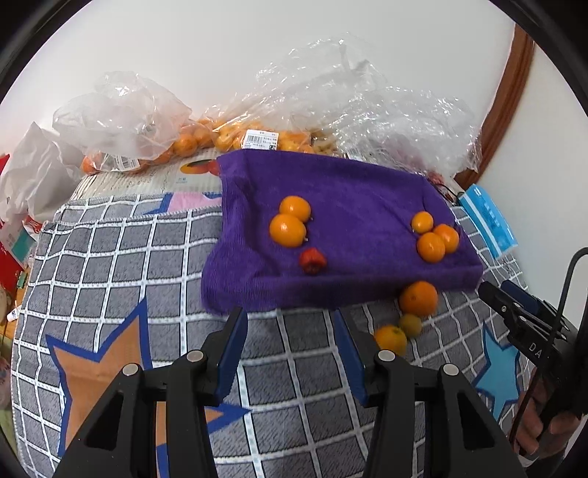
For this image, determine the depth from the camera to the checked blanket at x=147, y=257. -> 0.193m
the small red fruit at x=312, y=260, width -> 0.023m
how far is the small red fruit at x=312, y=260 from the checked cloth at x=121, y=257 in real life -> 0.195m
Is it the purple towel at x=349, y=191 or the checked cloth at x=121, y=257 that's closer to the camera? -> the checked cloth
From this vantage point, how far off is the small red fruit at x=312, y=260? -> 0.204m
